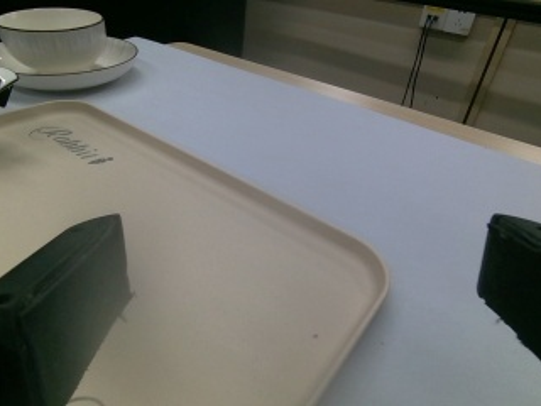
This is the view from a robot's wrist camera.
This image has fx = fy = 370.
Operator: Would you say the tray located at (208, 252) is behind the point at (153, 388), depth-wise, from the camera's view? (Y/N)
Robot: Y.
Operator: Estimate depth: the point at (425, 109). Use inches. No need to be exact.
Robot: 55 inches.
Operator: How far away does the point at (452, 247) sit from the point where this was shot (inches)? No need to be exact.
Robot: 10 inches.
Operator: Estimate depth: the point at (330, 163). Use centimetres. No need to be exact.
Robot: 34 centimetres.
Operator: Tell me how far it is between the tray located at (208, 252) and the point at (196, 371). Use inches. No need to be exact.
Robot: 3 inches.
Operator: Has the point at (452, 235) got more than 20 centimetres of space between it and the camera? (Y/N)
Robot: Y.
